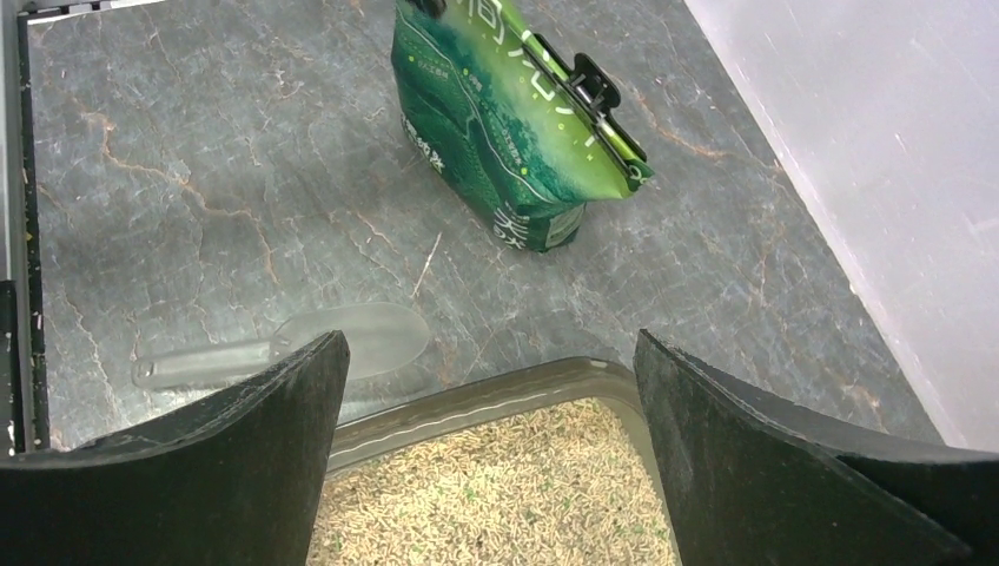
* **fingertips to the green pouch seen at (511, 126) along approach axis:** 22.5 centimetres
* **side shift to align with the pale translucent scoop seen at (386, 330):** Left by 9.1 centimetres
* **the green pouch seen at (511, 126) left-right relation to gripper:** Right
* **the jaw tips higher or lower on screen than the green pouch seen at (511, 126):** Lower
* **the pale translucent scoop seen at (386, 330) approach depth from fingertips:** 16.5 centimetres
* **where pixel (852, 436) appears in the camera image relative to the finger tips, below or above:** Below
